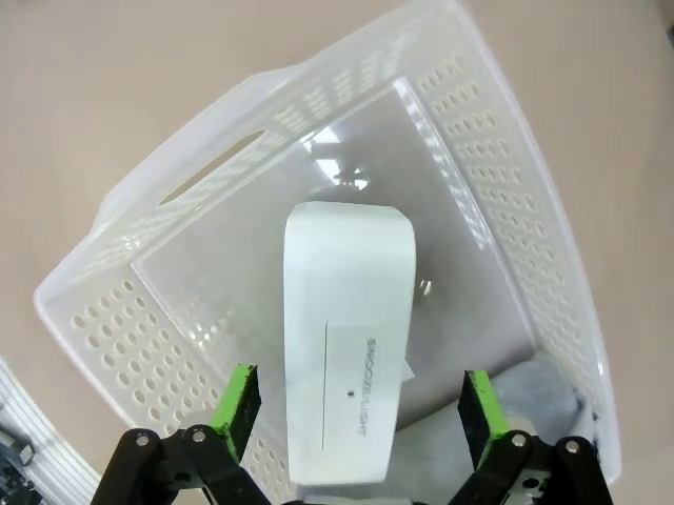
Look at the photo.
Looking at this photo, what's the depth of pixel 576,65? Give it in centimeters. 15.6cm
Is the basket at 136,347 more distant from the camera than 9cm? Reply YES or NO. YES
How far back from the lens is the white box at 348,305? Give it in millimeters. 135mm
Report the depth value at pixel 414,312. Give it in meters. 0.206m
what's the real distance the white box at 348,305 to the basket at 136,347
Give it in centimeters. 12.7cm
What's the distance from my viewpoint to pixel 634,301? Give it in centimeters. 18.7cm
